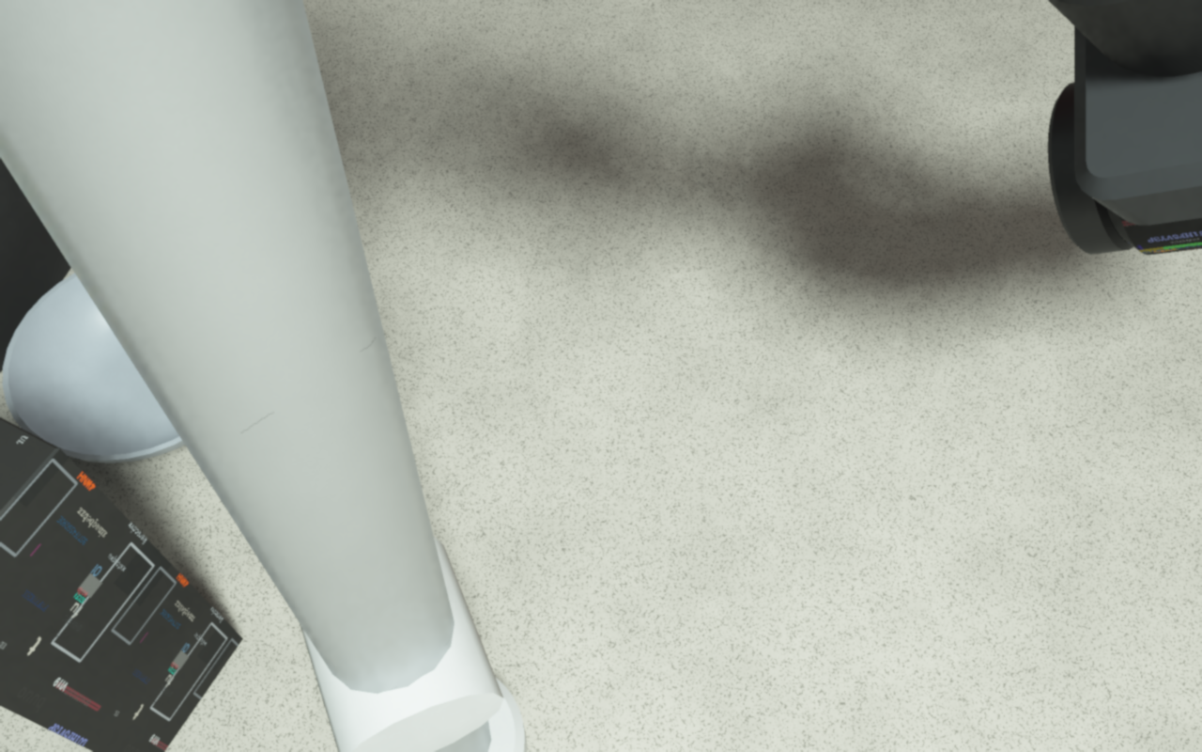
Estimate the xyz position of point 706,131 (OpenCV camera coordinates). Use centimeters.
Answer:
(7.3, -17.0, 70.5)

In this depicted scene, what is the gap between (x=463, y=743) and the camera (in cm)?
40.2

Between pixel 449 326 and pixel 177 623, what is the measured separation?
238mm

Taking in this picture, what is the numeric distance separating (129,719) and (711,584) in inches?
11.13

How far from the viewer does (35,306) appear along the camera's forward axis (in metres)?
0.578

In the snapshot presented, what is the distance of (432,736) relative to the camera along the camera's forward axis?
0.334 metres

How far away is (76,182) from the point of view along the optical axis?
0.395 ft

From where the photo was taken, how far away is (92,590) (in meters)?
0.384

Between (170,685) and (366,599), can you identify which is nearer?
(366,599)

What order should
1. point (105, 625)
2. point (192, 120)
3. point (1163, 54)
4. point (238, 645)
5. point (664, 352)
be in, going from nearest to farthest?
point (192, 120) < point (1163, 54) < point (105, 625) < point (238, 645) < point (664, 352)

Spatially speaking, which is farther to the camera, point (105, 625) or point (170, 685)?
point (170, 685)

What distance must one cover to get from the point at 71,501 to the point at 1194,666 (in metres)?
0.522

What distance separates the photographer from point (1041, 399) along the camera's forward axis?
0.596 metres

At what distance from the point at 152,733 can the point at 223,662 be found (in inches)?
1.87

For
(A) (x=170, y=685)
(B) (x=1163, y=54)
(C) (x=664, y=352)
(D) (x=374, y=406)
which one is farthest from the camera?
(C) (x=664, y=352)

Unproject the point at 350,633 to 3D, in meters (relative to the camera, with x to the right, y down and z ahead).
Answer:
(-0.064, 0.066, 0.261)

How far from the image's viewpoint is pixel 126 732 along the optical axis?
1.470 feet

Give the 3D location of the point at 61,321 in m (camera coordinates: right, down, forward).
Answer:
(-0.313, -0.031, 0.590)

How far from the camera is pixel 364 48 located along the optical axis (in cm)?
74.4

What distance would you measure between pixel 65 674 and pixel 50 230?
1.030ft

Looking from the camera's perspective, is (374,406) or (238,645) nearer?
(374,406)

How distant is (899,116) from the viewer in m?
0.715

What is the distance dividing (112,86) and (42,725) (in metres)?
0.363
